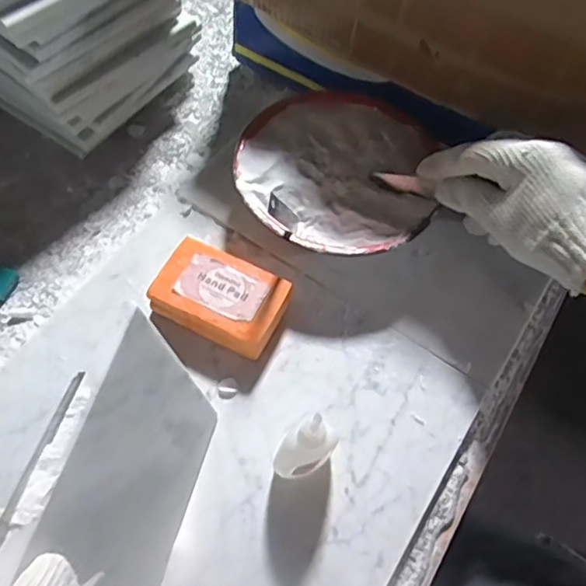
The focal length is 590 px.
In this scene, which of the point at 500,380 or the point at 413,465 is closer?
the point at 413,465

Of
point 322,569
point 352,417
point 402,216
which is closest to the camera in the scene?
point 322,569

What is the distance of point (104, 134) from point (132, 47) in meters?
0.080

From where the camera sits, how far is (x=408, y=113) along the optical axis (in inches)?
20.02

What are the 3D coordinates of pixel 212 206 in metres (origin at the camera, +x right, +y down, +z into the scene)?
(-0.069, -0.074, 0.511)

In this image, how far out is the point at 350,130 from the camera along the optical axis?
0.492m

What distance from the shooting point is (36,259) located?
0.488m

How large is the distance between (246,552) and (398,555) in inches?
3.86

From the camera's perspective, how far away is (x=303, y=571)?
377 millimetres

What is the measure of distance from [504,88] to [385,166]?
0.106m

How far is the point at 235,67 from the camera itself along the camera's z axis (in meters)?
0.617

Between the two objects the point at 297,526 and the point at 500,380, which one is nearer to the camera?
the point at 297,526

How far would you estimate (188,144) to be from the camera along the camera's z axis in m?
0.560

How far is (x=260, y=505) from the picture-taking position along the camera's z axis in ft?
1.289

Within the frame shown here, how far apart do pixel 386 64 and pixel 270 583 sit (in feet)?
1.327

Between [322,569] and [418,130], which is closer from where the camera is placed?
[322,569]

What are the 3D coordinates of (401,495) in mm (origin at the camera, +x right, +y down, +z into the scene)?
(74, 138, 404)

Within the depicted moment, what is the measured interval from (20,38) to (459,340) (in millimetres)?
392

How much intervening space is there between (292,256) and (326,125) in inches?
4.52

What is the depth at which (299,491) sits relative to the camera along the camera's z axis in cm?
39.8

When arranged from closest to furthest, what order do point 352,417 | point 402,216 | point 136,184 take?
point 352,417
point 402,216
point 136,184

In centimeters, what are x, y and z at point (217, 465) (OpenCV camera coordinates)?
(-5.2, 11.8, 40.7)

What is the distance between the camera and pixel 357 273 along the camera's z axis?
0.491 meters
